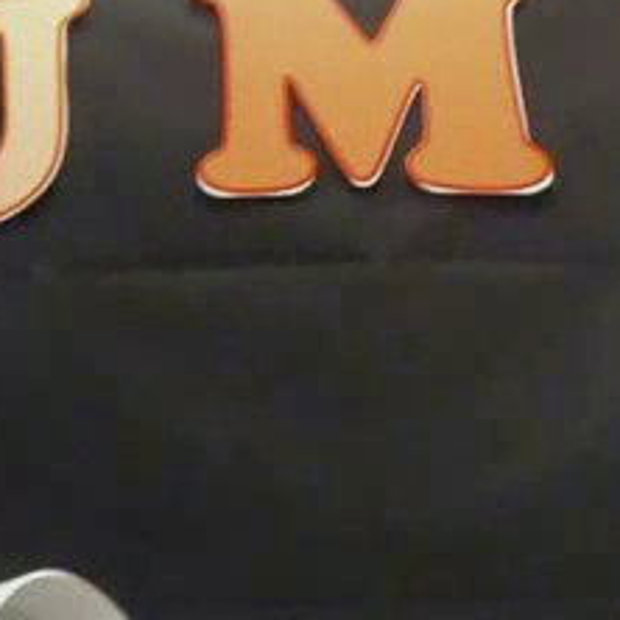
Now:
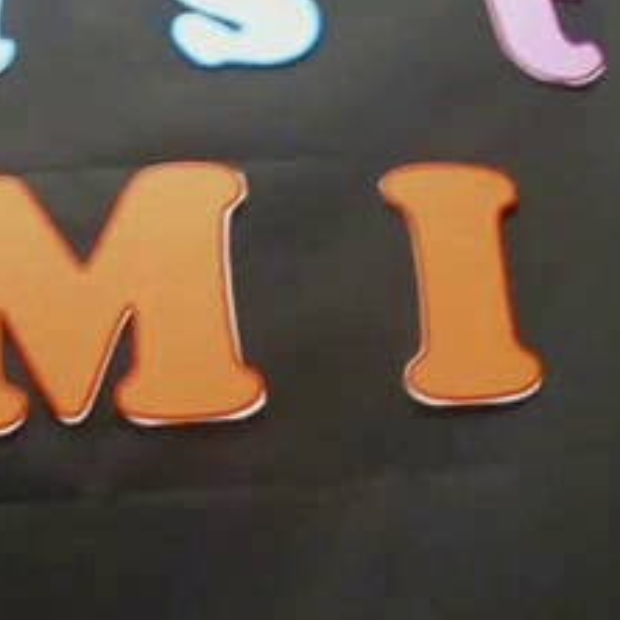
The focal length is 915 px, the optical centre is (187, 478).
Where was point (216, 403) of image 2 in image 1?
[505, 177]
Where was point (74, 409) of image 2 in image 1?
[364, 173]
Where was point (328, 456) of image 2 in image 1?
[607, 241]
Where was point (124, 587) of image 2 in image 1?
[411, 360]
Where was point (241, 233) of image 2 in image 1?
[522, 26]
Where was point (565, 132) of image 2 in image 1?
out of view
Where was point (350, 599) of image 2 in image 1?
out of view
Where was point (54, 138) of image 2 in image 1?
out of view
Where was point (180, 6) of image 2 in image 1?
out of view
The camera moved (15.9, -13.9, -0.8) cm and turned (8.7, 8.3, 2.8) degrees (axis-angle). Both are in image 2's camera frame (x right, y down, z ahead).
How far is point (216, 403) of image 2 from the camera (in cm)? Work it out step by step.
Match in image 1: (505, 177)
Lens distortion: too large to triangulate
Depth ≈ 97.6 cm
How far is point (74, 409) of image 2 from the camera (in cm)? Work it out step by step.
Match in image 1: (364, 173)
Lens distortion: too large to triangulate
Depth ≈ 96.8 cm
